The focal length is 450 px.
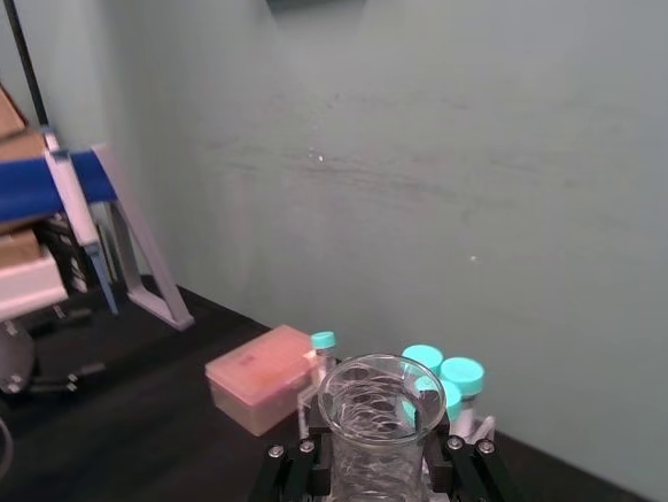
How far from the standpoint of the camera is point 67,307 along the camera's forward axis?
621mm

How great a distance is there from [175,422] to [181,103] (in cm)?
89.5

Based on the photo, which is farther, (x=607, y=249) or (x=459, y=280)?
(x=459, y=280)

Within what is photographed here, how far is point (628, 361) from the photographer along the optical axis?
1.927 feet

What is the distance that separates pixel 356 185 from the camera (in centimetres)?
82.7

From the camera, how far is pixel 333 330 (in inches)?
37.51

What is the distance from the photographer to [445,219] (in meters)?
0.722

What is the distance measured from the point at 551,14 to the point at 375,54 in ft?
0.901

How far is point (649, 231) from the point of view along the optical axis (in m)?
0.541

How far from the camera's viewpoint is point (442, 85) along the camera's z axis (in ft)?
2.217

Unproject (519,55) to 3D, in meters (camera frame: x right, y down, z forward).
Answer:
(0.248, -0.262, 0.595)

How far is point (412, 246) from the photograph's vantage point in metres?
0.775

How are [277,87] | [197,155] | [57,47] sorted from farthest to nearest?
[57,47] > [197,155] > [277,87]

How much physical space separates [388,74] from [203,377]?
0.538 metres

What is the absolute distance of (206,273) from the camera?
1241 millimetres

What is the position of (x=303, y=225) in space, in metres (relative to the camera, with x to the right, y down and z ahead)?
(-0.063, -0.053, 0.941)

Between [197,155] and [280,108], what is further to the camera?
[197,155]

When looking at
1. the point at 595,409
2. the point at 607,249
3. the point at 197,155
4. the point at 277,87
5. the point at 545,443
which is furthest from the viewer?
the point at 197,155

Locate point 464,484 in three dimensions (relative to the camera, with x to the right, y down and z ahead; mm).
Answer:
(35, 62, 119)

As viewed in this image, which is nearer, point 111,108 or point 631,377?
point 631,377

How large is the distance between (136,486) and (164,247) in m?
1.052

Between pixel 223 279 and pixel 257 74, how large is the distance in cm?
52.7
